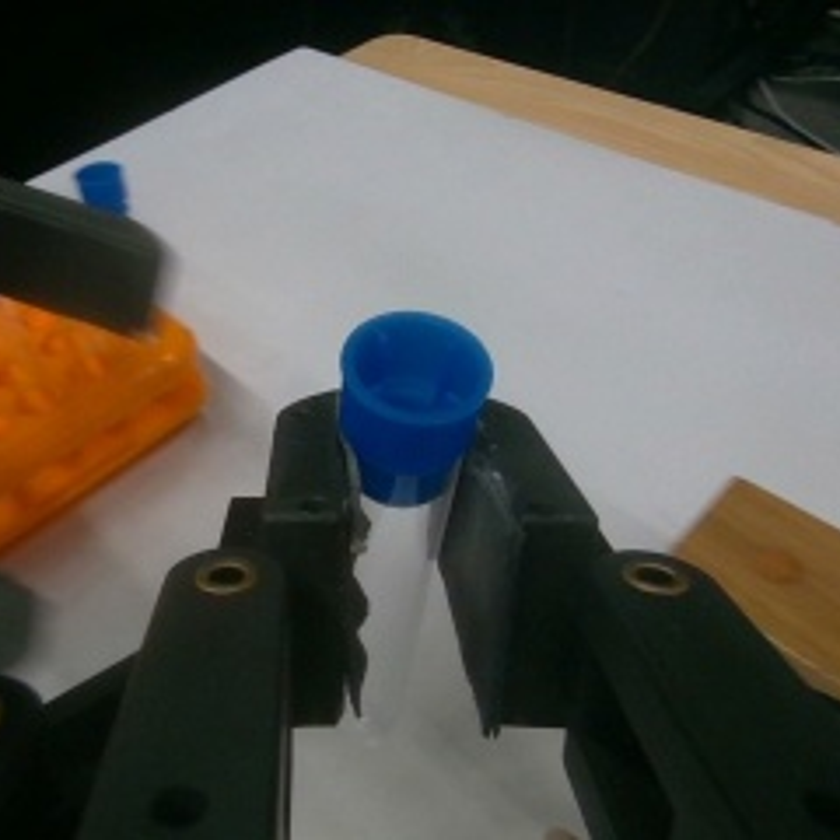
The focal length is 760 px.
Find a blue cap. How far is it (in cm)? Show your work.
Location: (418, 362)
Endpoints: (416, 313), (416, 502)
Size in pixels = 502 - 313 = 189 px
Physical size ≈ 1.9 cm
Distance from the camera = focal length * physical size / size in pixels = 760 * 1.9 / 189 = 7.6 cm
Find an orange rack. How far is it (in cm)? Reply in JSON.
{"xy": [19, 400], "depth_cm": 28.3}
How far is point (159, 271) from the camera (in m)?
0.161
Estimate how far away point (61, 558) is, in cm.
29.0
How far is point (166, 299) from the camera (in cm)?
39.4
